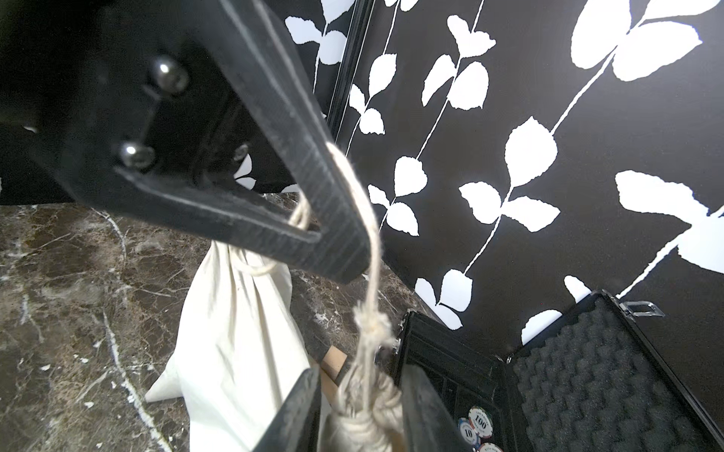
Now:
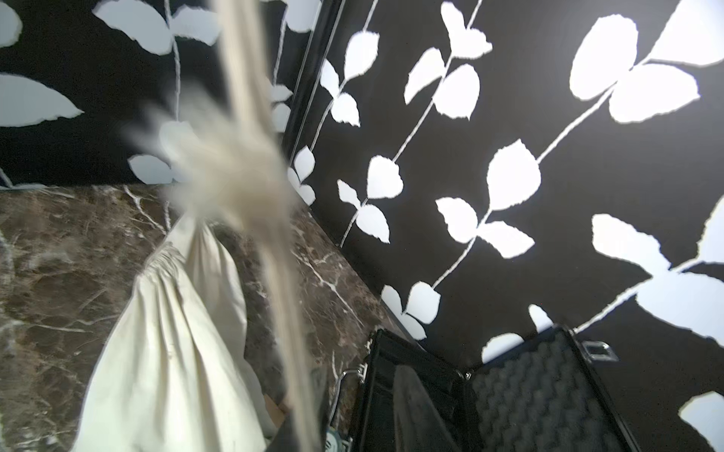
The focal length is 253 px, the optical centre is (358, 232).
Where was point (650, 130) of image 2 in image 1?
[658, 82]
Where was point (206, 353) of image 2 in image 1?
[263, 291]
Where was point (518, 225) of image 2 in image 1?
[541, 197]
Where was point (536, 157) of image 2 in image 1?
[550, 129]
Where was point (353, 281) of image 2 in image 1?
[386, 274]
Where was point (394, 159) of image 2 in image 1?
[417, 157]
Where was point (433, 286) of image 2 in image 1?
[465, 272]
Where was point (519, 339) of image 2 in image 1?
[558, 314]
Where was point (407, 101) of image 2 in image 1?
[425, 103]
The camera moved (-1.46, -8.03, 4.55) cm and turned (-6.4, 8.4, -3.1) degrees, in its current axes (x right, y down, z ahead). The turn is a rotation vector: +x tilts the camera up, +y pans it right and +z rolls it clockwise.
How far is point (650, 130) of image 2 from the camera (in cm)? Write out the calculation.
Same point in image 1: (658, 82)
Lens distortion: small, but non-square pixels can throw off triangulation
Estimated depth ≈ 31.2 cm
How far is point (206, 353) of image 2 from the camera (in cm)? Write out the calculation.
Same point in image 1: (263, 291)
Lens distortion: small, but non-square pixels can throw off triangulation
Estimated depth ≈ 23.6 cm
